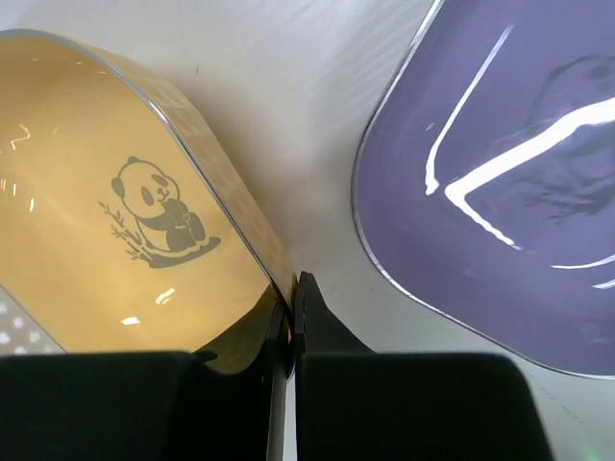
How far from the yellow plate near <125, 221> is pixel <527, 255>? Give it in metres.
0.174 metres
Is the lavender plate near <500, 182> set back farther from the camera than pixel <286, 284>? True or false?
True
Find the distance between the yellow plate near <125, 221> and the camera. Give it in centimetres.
16.8 centimetres
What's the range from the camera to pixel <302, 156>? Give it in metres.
0.155 metres
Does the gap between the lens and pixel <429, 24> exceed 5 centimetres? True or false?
True
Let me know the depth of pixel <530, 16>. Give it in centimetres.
12.2 centimetres
